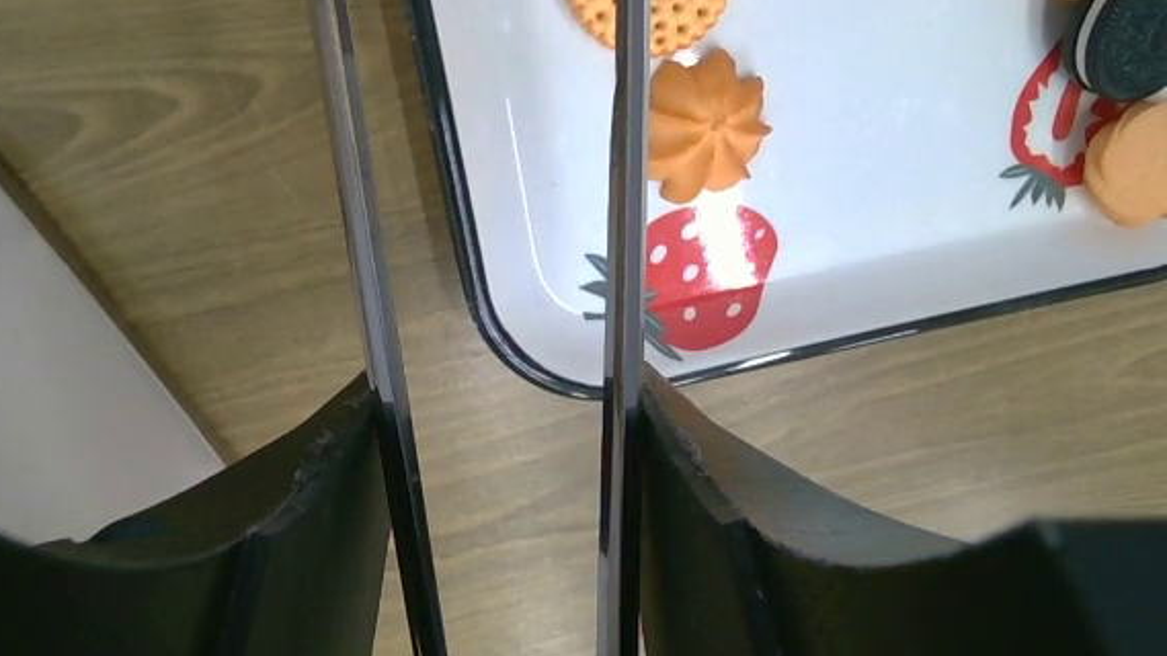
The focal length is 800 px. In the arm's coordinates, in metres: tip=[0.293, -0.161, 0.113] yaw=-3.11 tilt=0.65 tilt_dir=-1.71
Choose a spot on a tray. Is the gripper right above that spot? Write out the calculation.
Tray: pixel (913, 197)
Spot straight below the gripper: (473, 273)
Offset right in the picture ≈ 0.145 m
Offset up in the picture ≈ 0.016 m
Picture right, in the arm's axes = (cos(yaw), sin(yaw)) = (cos(-3.11), sin(-3.11)) = (-1.000, -0.032)
Picture up, in the arm's axes = (-sin(yaw), cos(yaw)) = (0.032, -1.000)
Move = offset right * picture right + offset up * picture up = 0.145 * (-1.000, -0.032) + 0.016 * (0.032, -1.000) = (-0.144, -0.021) m
New position = tip + move = (0.293, -0.161) + (-0.144, -0.021) = (0.149, -0.182) m
Distance to move = sqrt((-0.144)^2 + (-0.021)^2) = 0.146 m
Lined up (within 0.02 m)? 0.146 >= 0.02, so no
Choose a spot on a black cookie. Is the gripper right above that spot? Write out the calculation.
Black cookie: pixel (1114, 48)
Spot straight below the gripper: (473, 273)
Offset right in the picture ≈ 0.189 m
Offset up in the picture ≈ 0.063 m
Picture right, in the arm's axes = (cos(yaw), sin(yaw)) = (cos(-3.11), sin(-3.11)) = (-1.000, -0.032)
Picture up, in the arm's axes = (-sin(yaw), cos(yaw)) = (0.032, -1.000)
Move = offset right * picture right + offset up * picture up = 0.189 * (-1.000, -0.032) + 0.063 * (0.032, -1.000) = (-0.187, -0.069) m
New position = tip + move = (0.293, -0.161) + (-0.187, -0.069) = (0.106, -0.230) m
Distance to move = sqrt((-0.187)^2 + (-0.069)^2) = 0.199 m
Lined up (within 0.02 m)? 0.199 >= 0.02, so no
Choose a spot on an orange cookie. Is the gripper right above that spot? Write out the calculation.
Orange cookie: pixel (1129, 150)
Spot straight below the gripper: (473, 273)
Offset right in the picture ≈ 0.204 m
Offset up in the picture ≈ 0.033 m
Picture right, in the arm's axes = (cos(yaw), sin(yaw)) = (cos(-3.11), sin(-3.11)) = (-1.000, -0.032)
Picture up, in the arm's axes = (-sin(yaw), cos(yaw)) = (0.032, -1.000)
Move = offset right * picture right + offset up * picture up = 0.204 * (-1.000, -0.032) + 0.033 * (0.032, -1.000) = (-0.203, -0.040) m
New position = tip + move = (0.293, -0.161) + (-0.203, -0.040) = (0.090, -0.201) m
Distance to move = sqrt((-0.203)^2 + (-0.040)^2) = 0.207 m
Lined up (within 0.02 m)? 0.207 >= 0.02, so no
